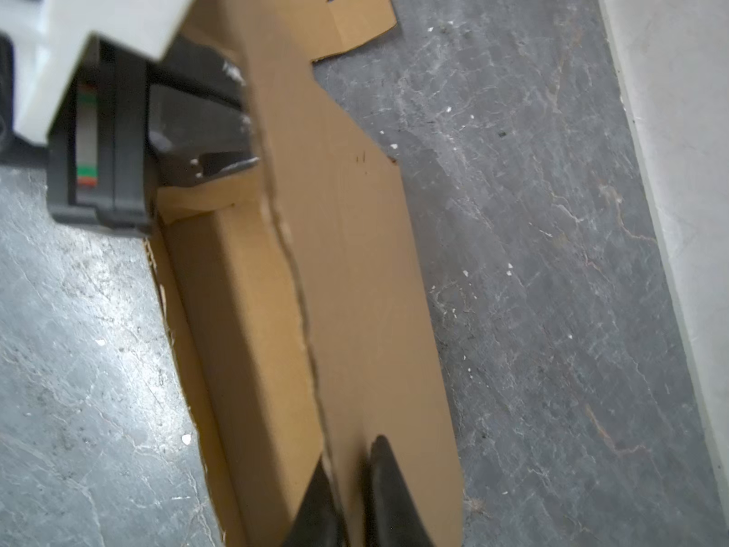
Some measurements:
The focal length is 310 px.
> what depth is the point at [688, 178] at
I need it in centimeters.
36.8
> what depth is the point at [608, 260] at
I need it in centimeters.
36.5
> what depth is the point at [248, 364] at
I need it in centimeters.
25.3
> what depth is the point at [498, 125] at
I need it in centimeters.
32.2
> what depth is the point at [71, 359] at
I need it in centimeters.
22.9
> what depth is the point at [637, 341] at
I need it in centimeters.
38.0
